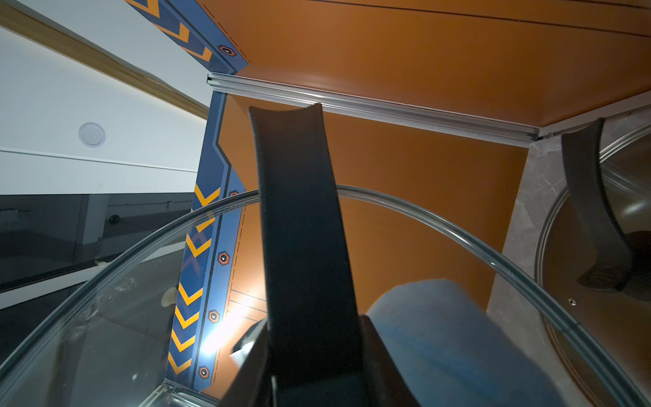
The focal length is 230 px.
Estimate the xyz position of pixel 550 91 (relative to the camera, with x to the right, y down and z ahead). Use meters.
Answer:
(0.439, -0.189, 0.430)

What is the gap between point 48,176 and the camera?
1.306 m

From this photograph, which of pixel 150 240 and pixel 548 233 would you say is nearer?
pixel 150 240

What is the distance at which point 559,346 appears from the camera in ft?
0.993

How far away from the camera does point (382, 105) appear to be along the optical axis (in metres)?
0.654

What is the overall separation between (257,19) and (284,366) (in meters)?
0.517

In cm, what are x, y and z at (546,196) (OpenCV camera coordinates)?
(48.9, -0.4, 48.7)

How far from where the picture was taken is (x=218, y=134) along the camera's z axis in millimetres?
776

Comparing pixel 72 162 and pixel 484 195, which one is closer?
pixel 484 195

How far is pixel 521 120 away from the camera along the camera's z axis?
56.7cm

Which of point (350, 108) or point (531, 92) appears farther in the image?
point (350, 108)

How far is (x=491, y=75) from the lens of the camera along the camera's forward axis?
0.426 m

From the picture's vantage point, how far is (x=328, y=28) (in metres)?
0.405

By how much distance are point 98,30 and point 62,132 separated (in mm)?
575

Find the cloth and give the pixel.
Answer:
(440, 334)

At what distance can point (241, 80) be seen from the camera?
28.74 inches

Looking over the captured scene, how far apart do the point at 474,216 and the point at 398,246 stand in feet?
0.724

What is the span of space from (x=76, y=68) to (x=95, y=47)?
0.540 ft
